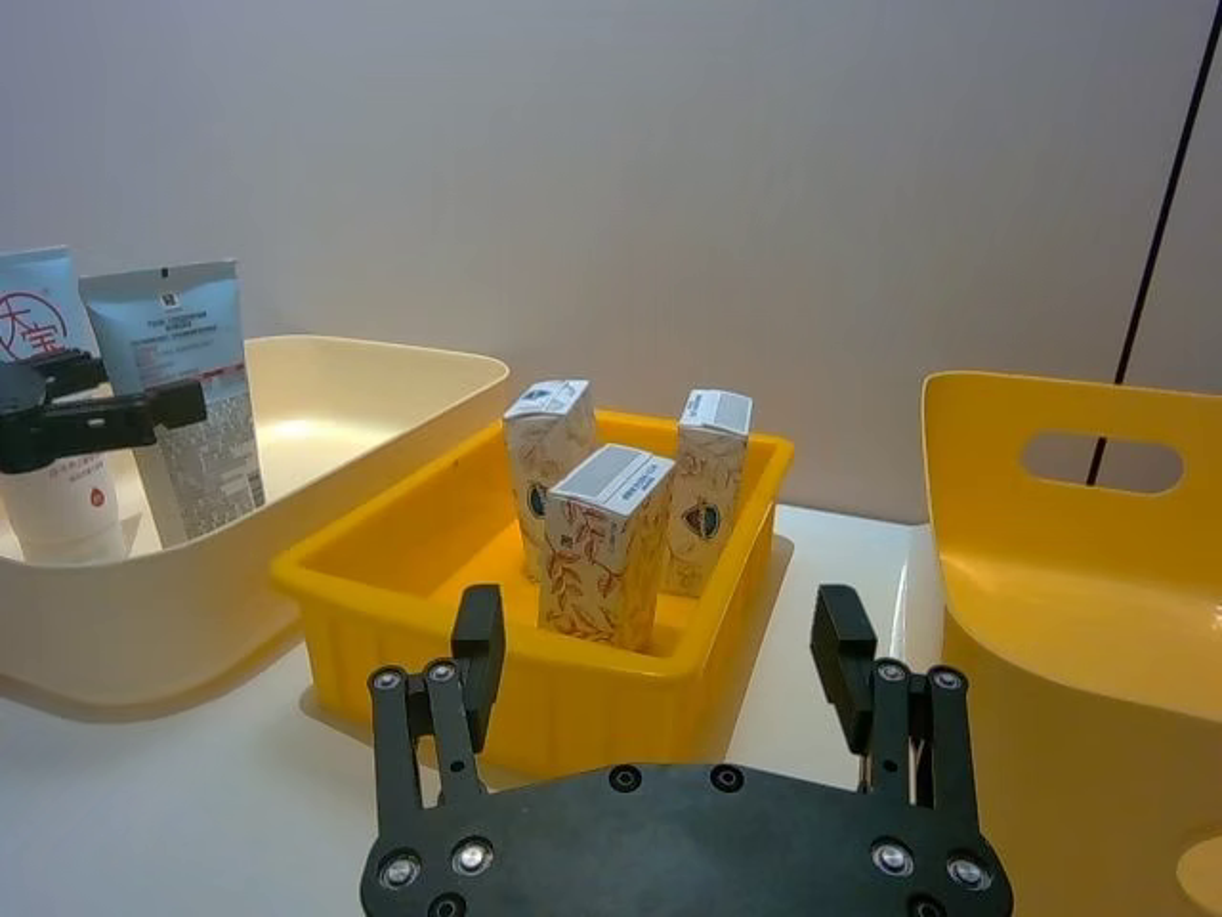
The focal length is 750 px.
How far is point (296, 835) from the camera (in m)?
0.268
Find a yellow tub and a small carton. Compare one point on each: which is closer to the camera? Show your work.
Yellow tub: at (1083, 591), depth: about 42.5 cm
Small carton: at (715, 425), depth: about 36.9 cm
Compare the depths: 36.9 < 42.5
Answer: small carton
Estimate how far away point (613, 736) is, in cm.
26.3
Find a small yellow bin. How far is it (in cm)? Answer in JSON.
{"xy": [592, 682], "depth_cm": 24.7}
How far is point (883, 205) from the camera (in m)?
0.444
